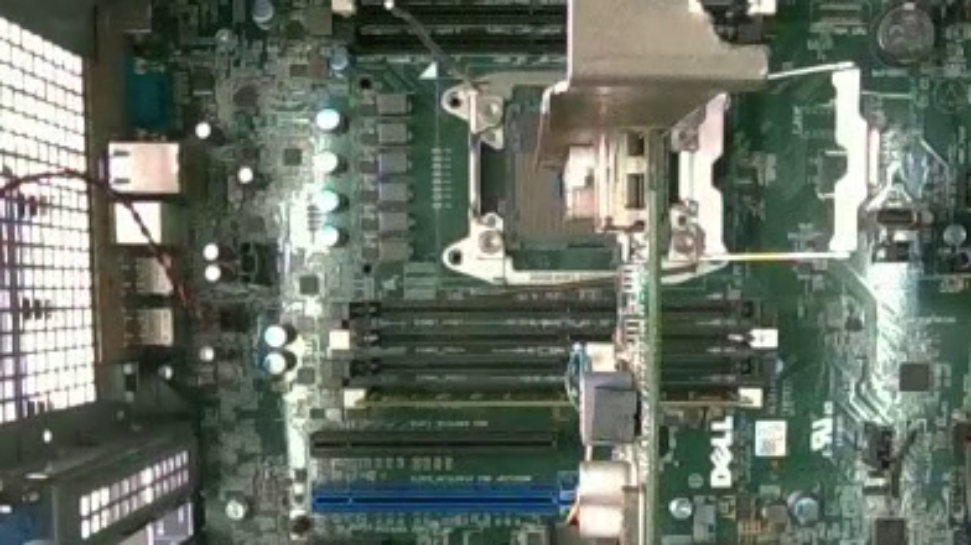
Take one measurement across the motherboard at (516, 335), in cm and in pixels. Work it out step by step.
Real size ≈ 30.2 cm
Edge pixels: (130, 335), (969, 335)
Apparent size = 969 − 130 = 839 px
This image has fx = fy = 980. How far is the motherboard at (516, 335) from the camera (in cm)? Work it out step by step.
Depth = focal length × real size / apparent size = 980 × 30.2 / 839 = 35.3 cm
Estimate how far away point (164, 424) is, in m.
0.340
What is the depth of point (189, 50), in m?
0.349
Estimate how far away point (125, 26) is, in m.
0.325
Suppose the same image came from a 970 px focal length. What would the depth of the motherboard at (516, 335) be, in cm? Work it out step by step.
Depth = focal length × real size / apparent size = 970 × 30.2 / 839 = 34.9 cm
